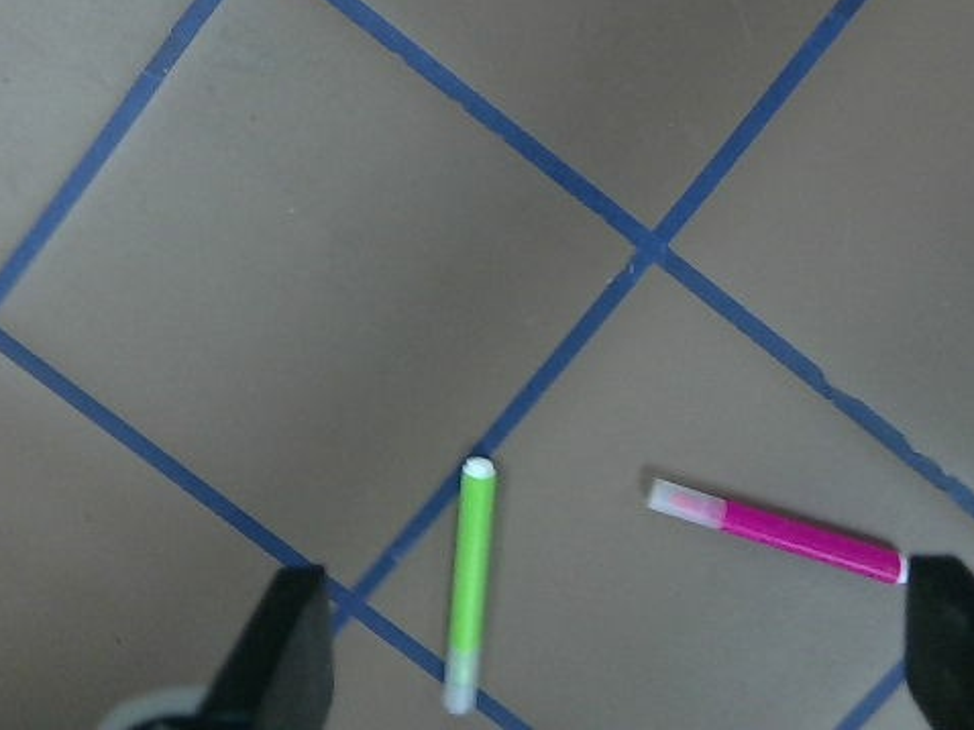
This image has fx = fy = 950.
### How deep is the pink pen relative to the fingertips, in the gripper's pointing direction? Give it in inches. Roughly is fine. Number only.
12

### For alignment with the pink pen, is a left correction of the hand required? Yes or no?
no

